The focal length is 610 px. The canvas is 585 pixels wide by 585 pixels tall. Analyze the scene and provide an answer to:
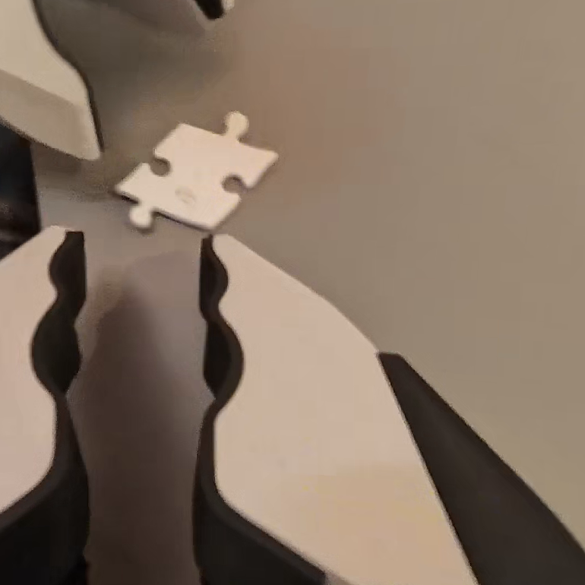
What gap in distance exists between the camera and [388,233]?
0.560ft

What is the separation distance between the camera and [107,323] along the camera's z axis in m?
0.149

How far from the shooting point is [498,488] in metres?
0.082

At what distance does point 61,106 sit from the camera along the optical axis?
4.91 inches

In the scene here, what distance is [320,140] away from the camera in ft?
0.570

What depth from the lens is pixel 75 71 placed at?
124 millimetres

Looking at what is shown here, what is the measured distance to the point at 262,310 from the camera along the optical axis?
4.10 inches

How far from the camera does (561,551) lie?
0.075 metres
